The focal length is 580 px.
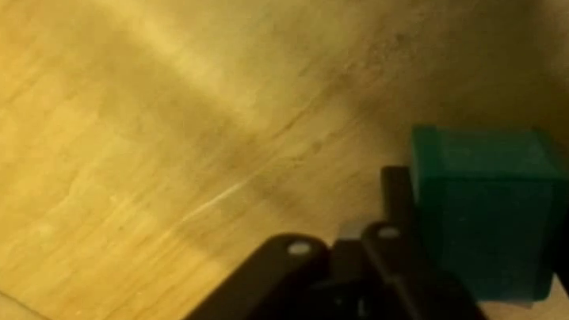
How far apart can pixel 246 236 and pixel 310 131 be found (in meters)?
0.05

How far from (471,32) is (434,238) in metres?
0.06

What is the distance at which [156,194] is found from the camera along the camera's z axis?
0.21 metres

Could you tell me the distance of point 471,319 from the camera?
0.09 meters

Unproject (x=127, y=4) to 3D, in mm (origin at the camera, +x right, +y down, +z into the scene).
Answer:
(-45, -45, 181)

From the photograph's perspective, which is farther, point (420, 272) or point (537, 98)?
point (537, 98)

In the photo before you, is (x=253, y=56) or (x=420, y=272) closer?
(x=420, y=272)

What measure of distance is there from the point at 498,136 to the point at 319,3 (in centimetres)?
6.4

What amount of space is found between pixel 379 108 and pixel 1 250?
15.4 cm

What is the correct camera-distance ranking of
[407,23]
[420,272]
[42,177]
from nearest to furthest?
[420,272], [407,23], [42,177]

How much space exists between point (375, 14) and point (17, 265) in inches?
6.57

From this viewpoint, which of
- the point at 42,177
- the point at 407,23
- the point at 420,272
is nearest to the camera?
the point at 420,272

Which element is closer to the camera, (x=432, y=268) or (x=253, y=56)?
(x=432, y=268)

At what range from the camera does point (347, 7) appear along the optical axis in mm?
168

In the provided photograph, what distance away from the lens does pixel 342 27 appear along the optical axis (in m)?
0.17

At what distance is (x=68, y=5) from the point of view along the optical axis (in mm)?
184

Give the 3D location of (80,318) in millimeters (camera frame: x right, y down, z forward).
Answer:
(-80, 64, 247)

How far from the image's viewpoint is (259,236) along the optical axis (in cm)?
21.2

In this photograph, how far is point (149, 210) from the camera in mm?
215

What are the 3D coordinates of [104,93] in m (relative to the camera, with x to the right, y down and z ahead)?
(-0.056, -0.021, 0.196)

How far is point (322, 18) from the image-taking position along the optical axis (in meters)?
0.17

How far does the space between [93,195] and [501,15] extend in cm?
14.9

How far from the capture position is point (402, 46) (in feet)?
0.56
